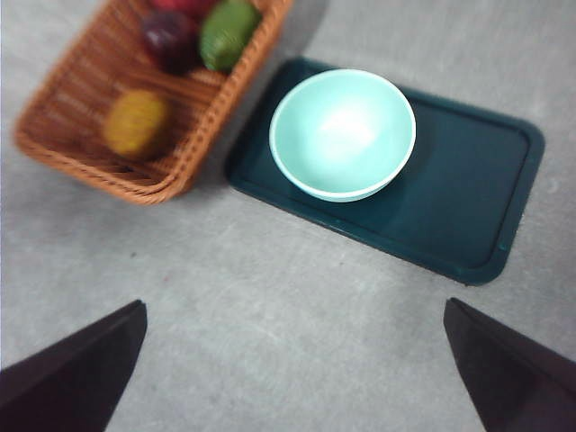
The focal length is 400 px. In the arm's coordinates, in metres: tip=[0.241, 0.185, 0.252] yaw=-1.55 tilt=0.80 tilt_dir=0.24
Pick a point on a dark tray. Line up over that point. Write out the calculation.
Dark tray: pixel (446, 216)
Spot straight below the gripper: (354, 361)
Error right in the picture ≈ 0.085 m
Error up in the picture ≈ 0.118 m
Picture right, in the arm's axes = (cos(yaw), sin(yaw)) = (cos(-1.55), sin(-1.55)) = (0.021, -1.000)
Picture up, in the arm's axes = (-sin(yaw), cos(yaw)) = (1.000, 0.021)
Move = error right × picture right + error up × picture up = 0.085 × (0.021, -1.000) + 0.118 × (1.000, 0.021) = (0.120, -0.083) m
Goal = tip + move = (0.241, 0.185) + (0.120, -0.083) = (0.361, 0.102) m
Distance to move = √(0.120² + (-0.083)²) = 0.146 m
Already lined up (within 0.02 m)? 0.146 ≥ 0.02, so no
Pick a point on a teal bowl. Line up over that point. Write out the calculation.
Teal bowl: pixel (343, 128)
Spot straight below the gripper: (354, 361)
Error right in the picture ≈ 0.001 m
Error up in the picture ≈ 0.207 m
Picture right, in the arm's axes = (cos(yaw), sin(yaw)) = (cos(-1.55), sin(-1.55)) = (0.021, -1.000)
Picture up, in the arm's axes = (-sin(yaw), cos(yaw)) = (1.000, 0.021)
Move = error right × picture right + error up × picture up = 0.001 × (0.021, -1.000) + 0.207 × (1.000, 0.021) = (0.207, 0.003) m
Goal = tip + move = (0.241, 0.185) + (0.207, 0.003) = (0.448, 0.188) m
Distance to move = √(0.207² + 0.003²) = 0.207 m
Already lined up (within 0.02 m)? 0.207 ≥ 0.02, so no
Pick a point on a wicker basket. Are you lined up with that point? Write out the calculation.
Wicker basket: pixel (58, 126)
Spot straight below the gripper: (354, 361)
Error right in the picture ≈ -0.280 m
Error up in the picture ≈ 0.222 m
Picture right, in the arm's axes = (cos(yaw), sin(yaw)) = (cos(-1.55), sin(-1.55)) = (0.021, -1.000)
Picture up, in the arm's axes = (-sin(yaw), cos(yaw)) = (1.000, 0.021)
Move = error right × picture right + error up × picture up = -0.280 × (0.021, -1.000) + 0.222 × (1.000, 0.021) = (0.216, 0.285) m
Goal = tip + move = (0.241, 0.185) + (0.216, 0.285) = (0.457, 0.470) m
Distance to move = √(0.216² + 0.285²) = 0.358 m
Lined up (within 0.02 m)? 0.358 ≥ 0.02, so no
